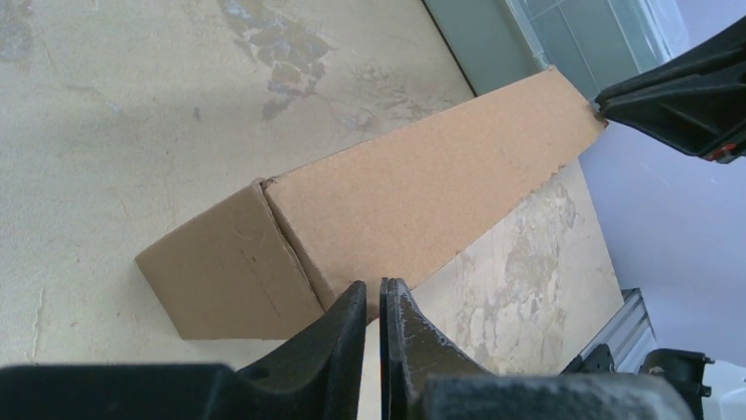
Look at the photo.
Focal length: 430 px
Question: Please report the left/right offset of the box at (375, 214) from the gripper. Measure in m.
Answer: left by 0.002 meters

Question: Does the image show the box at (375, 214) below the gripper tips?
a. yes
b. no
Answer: b

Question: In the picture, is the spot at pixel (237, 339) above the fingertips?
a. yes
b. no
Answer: b

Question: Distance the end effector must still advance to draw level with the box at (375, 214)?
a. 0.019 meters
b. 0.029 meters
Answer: b

